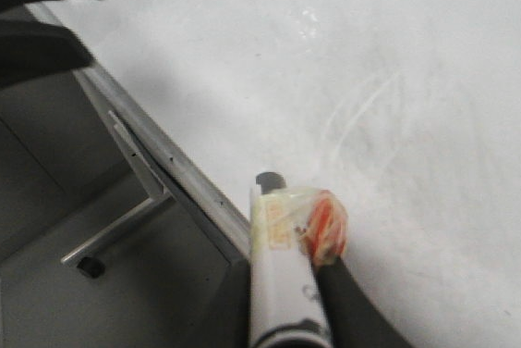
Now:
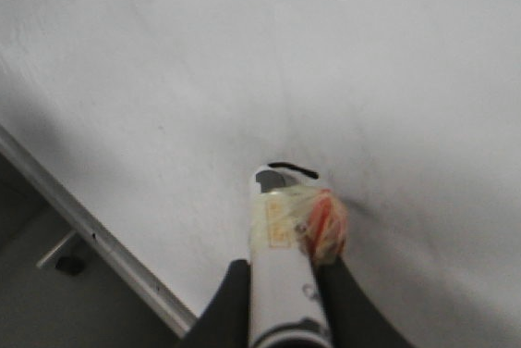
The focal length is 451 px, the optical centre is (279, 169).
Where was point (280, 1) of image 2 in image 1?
out of view
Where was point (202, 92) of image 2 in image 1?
[298, 25]
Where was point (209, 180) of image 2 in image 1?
[289, 99]
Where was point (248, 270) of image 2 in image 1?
on the gripper
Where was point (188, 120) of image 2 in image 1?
[281, 50]
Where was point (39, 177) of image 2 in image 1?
[130, 111]
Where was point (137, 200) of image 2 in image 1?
[220, 122]
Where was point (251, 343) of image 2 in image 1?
on the gripper
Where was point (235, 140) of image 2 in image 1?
[319, 63]
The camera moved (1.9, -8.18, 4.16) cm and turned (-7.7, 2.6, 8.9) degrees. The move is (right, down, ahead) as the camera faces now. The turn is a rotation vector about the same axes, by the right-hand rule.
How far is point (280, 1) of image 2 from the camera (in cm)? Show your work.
Match in image 1: out of view, so can't triangulate
Estimated depth ≈ 17.4 cm
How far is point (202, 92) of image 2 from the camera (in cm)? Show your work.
Match in image 1: (298, 25)
Lens distortion: small
Corrected for the turn = (298, 25) rotated by (7.7, -2.6, -8.9) degrees = (249, -45)
Shift in y = -45 − 92 = -137 px
Pixels from centre = -45 − 169 = -214 px
Depth = (focal length × move down − pixels from centre × move ahead) / shift = (451 × (-8.18) − (-214) × 4.16) / (-137) = (-3689.18 − (-890.24)) / (-137) = -2798.94 / (-137) = 20.4 cm
